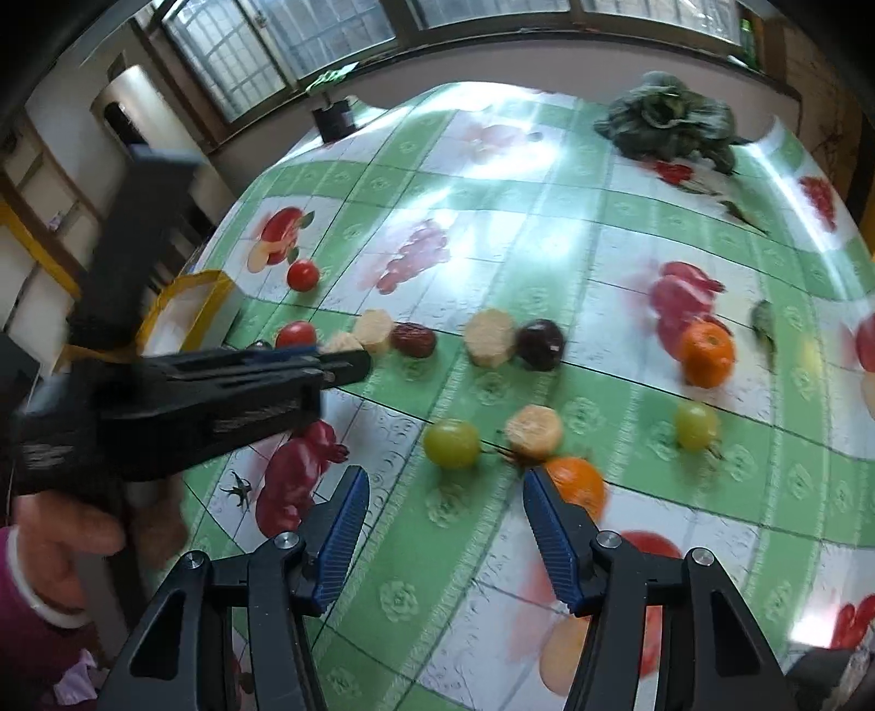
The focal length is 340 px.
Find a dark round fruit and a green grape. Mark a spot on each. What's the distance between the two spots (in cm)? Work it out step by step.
Dark round fruit: pixel (539, 339), depth: about 16.9 cm
Green grape: pixel (451, 443), depth: about 15.9 cm
Gap in the image plane: about 6.9 cm
Depth gap = 16.9 - 15.9 = 1.0 cm
Total distance = sqrt(gap in the image plane^2 + depth gap^2) = sqrt(6.9^2 + 1.0^2) = 7.0 cm
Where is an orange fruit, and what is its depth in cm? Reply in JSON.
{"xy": [706, 354], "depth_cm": 13.2}
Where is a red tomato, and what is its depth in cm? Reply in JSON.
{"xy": [299, 332], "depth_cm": 22.8}
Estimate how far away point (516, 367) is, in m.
0.191
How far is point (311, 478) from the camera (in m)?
0.197
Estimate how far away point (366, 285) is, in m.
0.264
